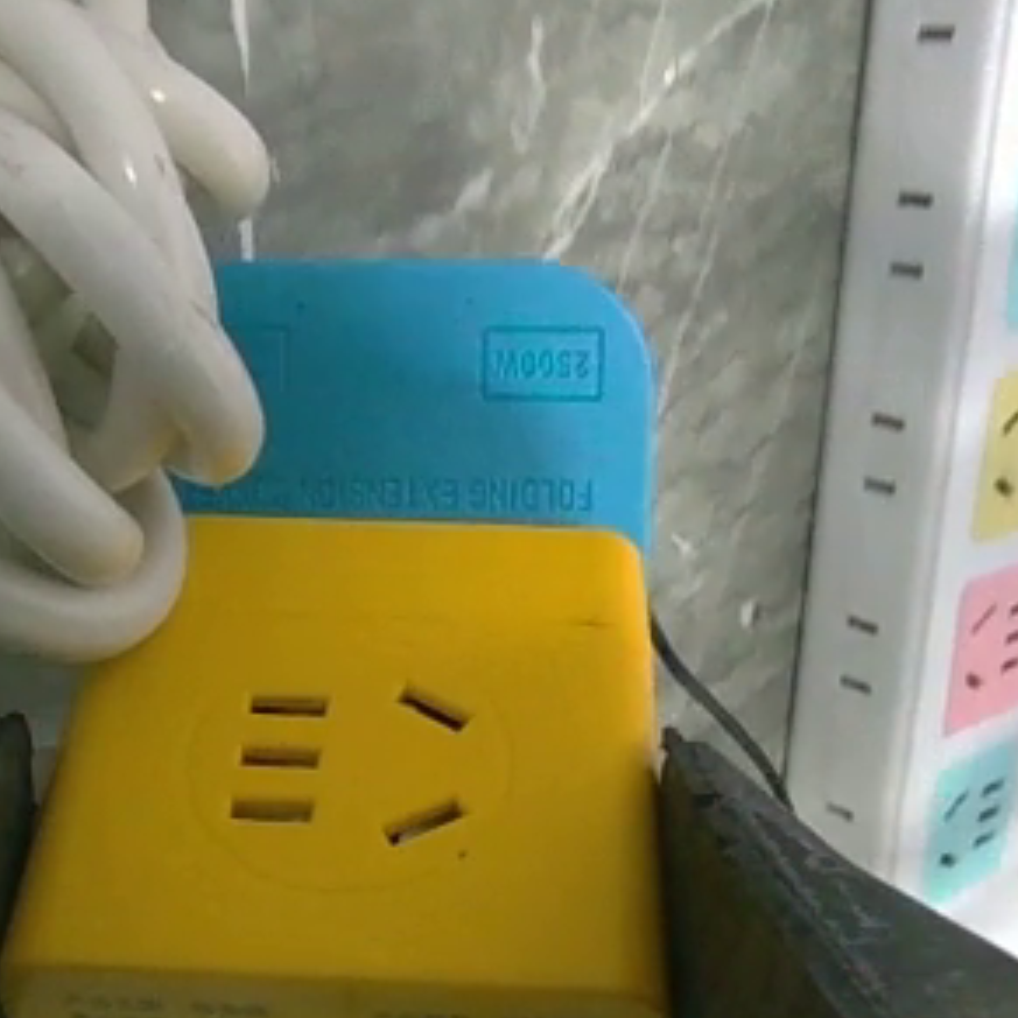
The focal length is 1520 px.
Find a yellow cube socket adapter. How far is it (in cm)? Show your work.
Location: (330, 974)
Edge pixels: (26, 885), (655, 885)
Size in the image = 655 - 26 = 629 px
Actual size ≈ 5.5 cm
Distance from the camera = focal length · actual size / size in the image = 1520 · 5.5 / 629 = 13.3 cm
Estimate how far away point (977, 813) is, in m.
0.331
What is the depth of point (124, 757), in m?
0.142
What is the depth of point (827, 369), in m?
0.303
